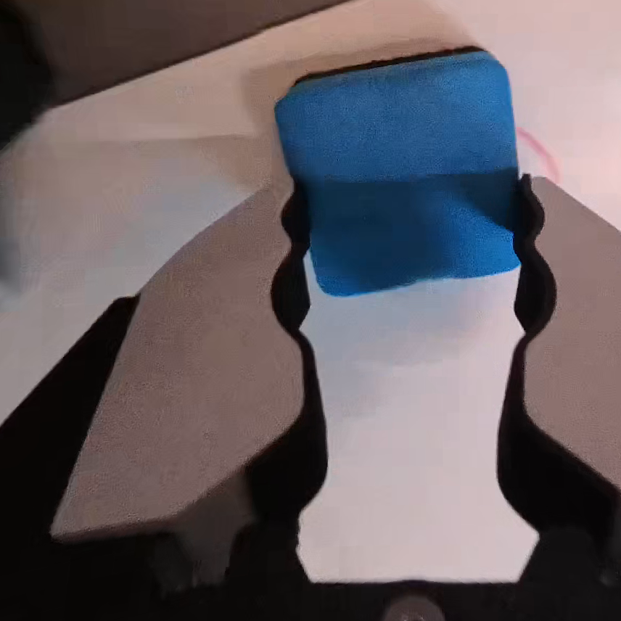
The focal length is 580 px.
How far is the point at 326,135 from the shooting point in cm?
12.2

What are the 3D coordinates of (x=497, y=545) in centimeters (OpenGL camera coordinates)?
(6.6, -7.8, -20.4)

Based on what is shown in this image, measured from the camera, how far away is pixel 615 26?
119 mm

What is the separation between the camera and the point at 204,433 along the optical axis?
7.7cm

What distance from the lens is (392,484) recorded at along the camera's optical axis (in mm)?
197

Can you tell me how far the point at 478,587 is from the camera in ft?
0.181

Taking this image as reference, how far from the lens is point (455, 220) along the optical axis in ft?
0.415

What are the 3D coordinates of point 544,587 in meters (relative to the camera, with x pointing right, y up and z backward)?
(0.022, -0.025, -0.054)

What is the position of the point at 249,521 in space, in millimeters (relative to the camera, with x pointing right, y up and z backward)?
(-6, -24, -75)

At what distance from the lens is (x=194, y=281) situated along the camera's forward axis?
101 mm

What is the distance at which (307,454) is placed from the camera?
7.7 cm

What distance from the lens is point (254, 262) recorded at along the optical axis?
10.3 cm
